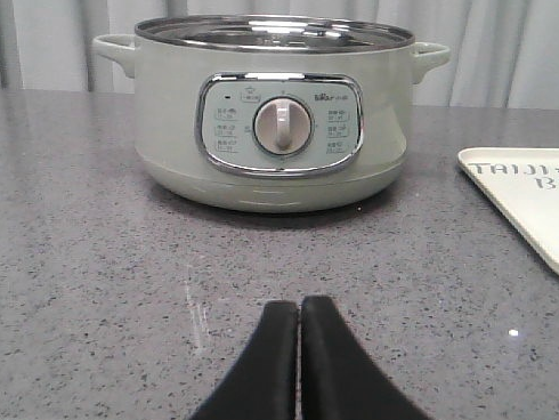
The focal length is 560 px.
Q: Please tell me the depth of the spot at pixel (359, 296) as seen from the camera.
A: roughly 35.3 cm
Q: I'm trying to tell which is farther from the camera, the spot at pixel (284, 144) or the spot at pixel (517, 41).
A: the spot at pixel (517, 41)
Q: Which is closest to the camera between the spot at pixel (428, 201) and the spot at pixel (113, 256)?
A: the spot at pixel (113, 256)
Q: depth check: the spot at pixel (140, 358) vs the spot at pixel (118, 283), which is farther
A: the spot at pixel (118, 283)
